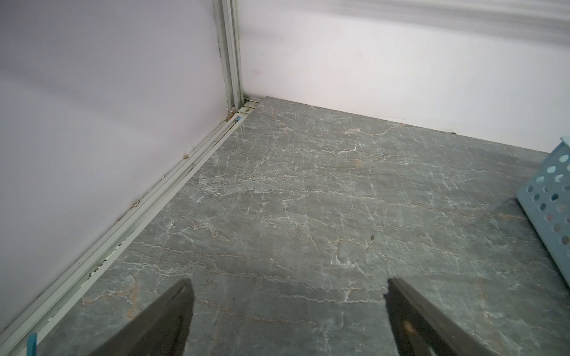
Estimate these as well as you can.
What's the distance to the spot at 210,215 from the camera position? 233mm
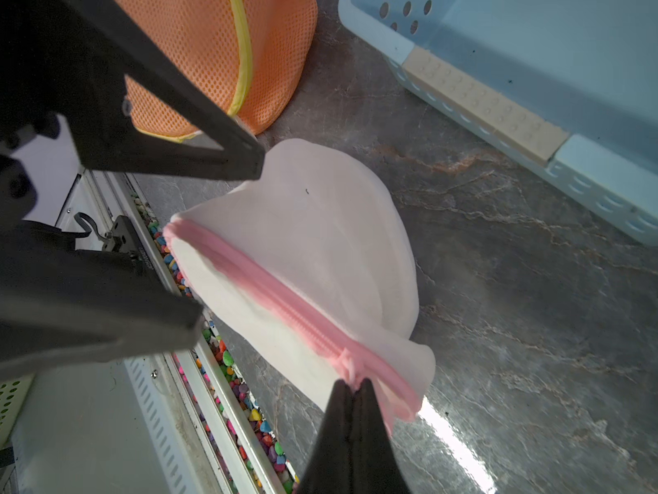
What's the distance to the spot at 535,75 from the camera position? 169mm
